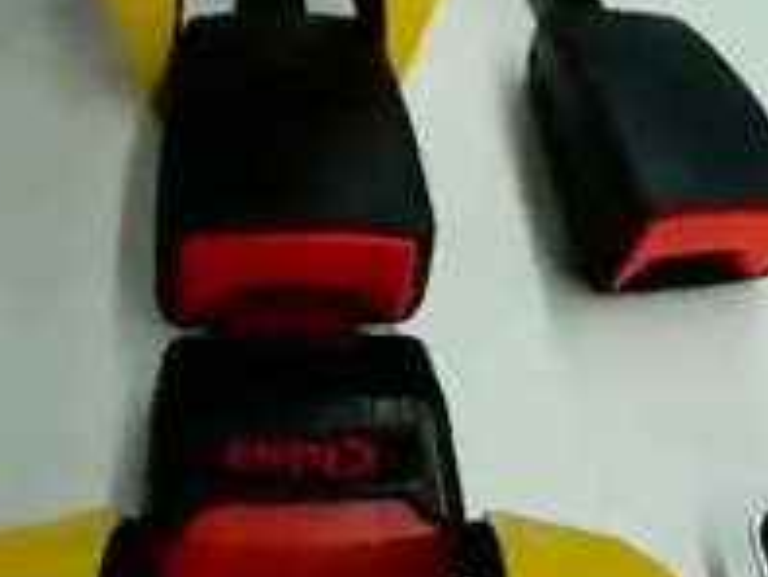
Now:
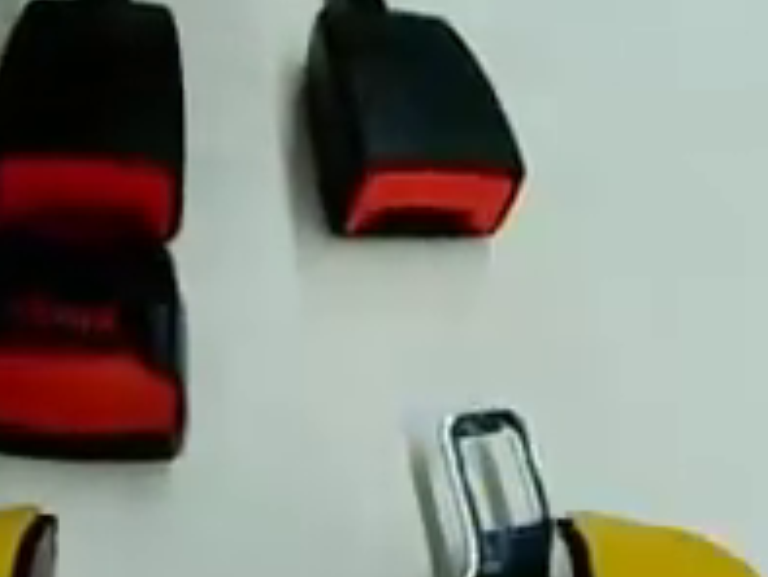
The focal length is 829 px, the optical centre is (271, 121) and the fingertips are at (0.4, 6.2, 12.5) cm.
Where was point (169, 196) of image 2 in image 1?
[408, 269]
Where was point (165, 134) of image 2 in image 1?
[400, 194]
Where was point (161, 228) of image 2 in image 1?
[399, 304]
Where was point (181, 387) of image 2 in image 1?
[461, 519]
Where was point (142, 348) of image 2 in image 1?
[413, 484]
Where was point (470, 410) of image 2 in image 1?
out of view
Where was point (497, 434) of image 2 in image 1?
out of view
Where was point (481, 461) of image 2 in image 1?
out of view
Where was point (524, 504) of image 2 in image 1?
out of view
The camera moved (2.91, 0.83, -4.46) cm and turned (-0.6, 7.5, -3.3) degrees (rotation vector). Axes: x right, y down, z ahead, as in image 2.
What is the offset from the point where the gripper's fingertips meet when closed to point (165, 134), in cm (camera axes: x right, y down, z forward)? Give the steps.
Same point in image 1: (400, 194)
Lens distortion: small
Corrected for the turn = (400, 194) rotated by (0.6, -7.5, 3.3) degrees = (286, 189)
Parallax in x = 286 − 165 = 121 px
Pixels from centre = 286 − 271 = 15 px
Depth = (focal length × move right − pixels from centre × move ahead) / parallax = (829 × 2.91 − 15 × (-4.46)) / 121 = (2412.39 − (-66.9)) / 121 = 2479.29 / 121 = 20.5 cm
Right of the camera = (x − centre x) × depth / focal length = (165 − 271) × 20.5 / 829 = -2.6 cm
Down from the camera = (y − centre y) × depth / focal length = (134 − 121) × 20.5 / 829 = 0.3 cm
Offset = (right, down, depth) − fingertips = (-2.6, 0.3, 20.5) − (0.4, 6.2, 12.5) = (-3.0, -5.9, 8.0) cm
Would closing now pinch that exact spot? no
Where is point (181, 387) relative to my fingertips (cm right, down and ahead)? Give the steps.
Same point in image 1: (461, 519)
Lens distortion: too large to triangulate
Estimated depth ≈ 16.3 cm
Right of the camera ≈ -1.9 cm
Down from the camera ≈ 5.5 cm
Offset = (right, down, depth) − fingertips = (-1.9, 5.5, 16.3) − (0.4, 6.2, 12.5) = (-2.3, -0.7, 3.8) cm
Would closing now pinch that exact spot? no
